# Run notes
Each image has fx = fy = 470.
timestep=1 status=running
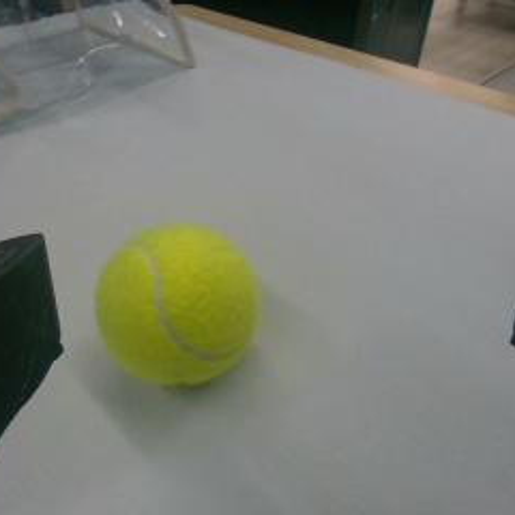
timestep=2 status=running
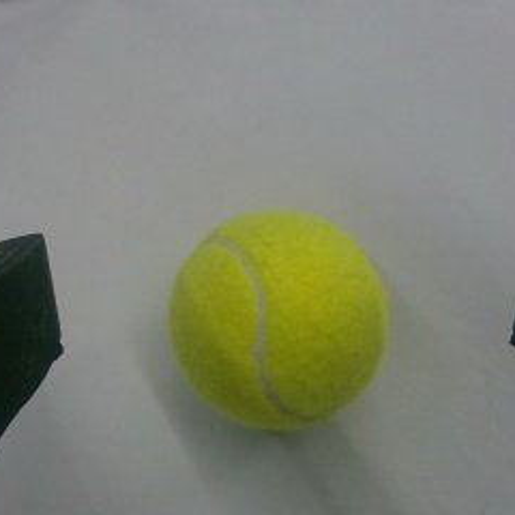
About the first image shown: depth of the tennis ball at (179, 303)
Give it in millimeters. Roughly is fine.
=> Looks like 164 millimetres.
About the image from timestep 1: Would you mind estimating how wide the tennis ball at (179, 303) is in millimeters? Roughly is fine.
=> Looks like 62 millimetres.
